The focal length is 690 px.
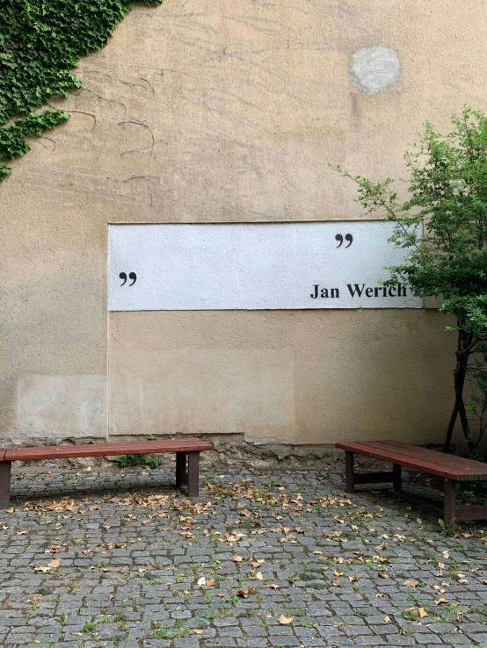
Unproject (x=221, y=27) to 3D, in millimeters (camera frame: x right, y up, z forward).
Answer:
(-240, 3183, 7391)

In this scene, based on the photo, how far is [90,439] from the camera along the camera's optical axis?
23.7 feet

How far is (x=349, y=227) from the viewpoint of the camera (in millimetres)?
7328

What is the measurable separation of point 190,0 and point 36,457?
501 cm

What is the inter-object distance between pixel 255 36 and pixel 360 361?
366 cm

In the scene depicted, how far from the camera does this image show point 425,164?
7.32m

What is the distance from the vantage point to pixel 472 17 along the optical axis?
743 centimetres

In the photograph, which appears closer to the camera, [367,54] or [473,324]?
[473,324]

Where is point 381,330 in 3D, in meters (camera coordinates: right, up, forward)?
(1.47, -0.07, 7.32)

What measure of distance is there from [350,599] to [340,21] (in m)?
5.95

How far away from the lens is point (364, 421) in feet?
24.0

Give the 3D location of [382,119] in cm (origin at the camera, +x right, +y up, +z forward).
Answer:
(149, 219, 737)

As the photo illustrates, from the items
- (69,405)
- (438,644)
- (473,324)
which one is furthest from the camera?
(69,405)

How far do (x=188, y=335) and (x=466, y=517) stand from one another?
3344 mm

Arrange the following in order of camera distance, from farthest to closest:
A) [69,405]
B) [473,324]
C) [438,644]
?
[69,405] → [473,324] → [438,644]

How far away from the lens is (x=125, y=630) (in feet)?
11.6

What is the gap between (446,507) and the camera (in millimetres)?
5277

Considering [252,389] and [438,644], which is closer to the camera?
[438,644]

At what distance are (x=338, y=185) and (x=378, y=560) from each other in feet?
13.5

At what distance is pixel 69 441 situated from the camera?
23.7ft

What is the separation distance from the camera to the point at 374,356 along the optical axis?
7.32m

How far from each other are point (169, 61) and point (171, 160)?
42.5 inches
